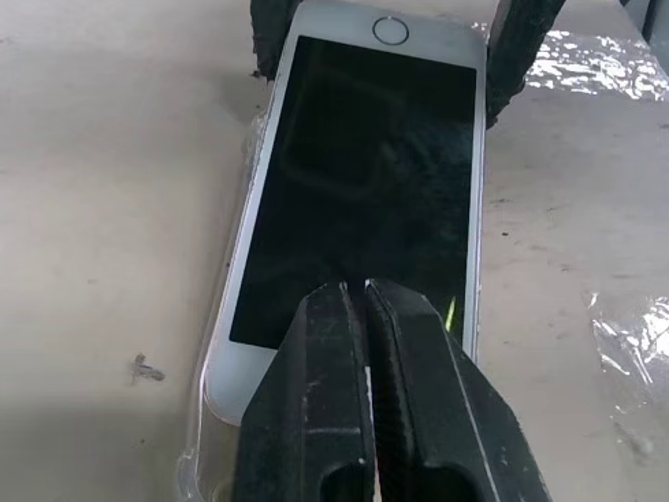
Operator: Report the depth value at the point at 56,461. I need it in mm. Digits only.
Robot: 95
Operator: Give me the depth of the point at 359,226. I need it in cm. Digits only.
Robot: 11.9
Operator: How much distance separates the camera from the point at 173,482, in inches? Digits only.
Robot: 3.7
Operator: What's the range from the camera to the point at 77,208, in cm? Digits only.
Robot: 13.5
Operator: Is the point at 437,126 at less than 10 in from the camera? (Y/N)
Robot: Y
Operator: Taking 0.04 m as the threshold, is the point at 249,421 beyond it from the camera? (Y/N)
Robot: Y
